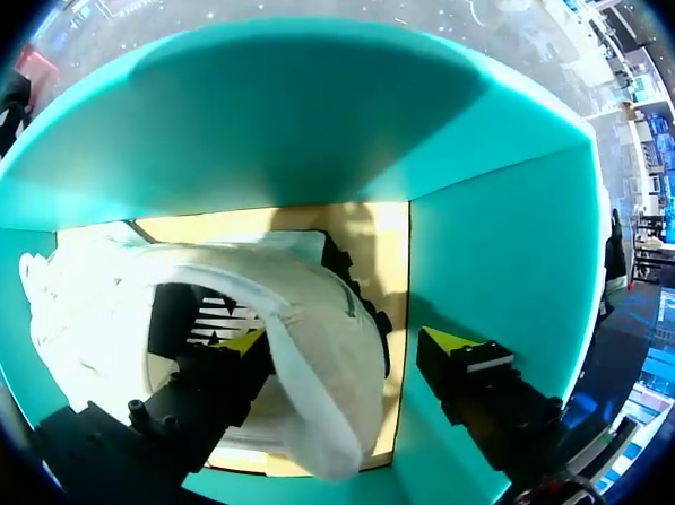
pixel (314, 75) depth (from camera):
3 centimeters
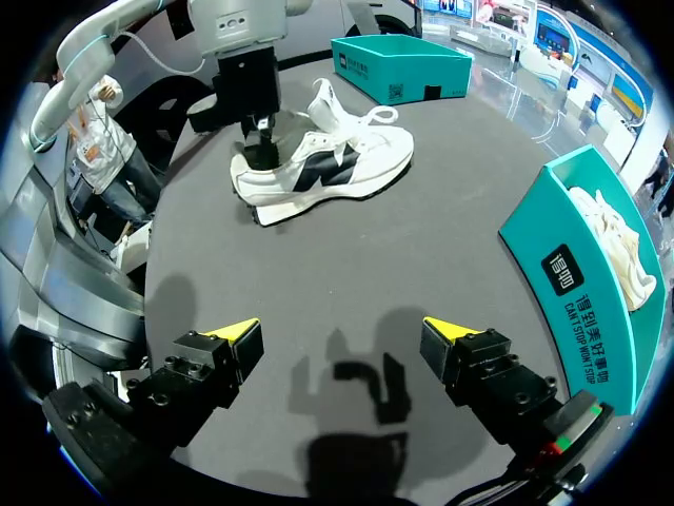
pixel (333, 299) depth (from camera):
27 centimeters
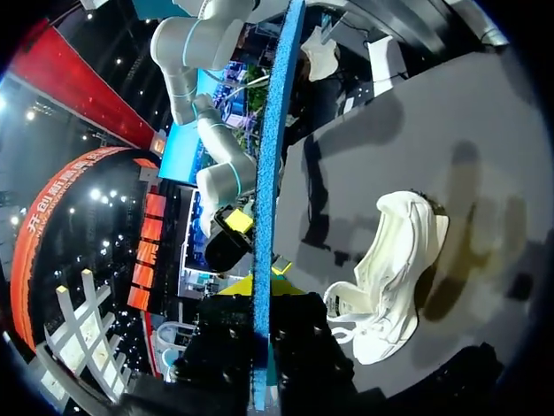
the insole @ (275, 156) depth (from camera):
6 centimeters
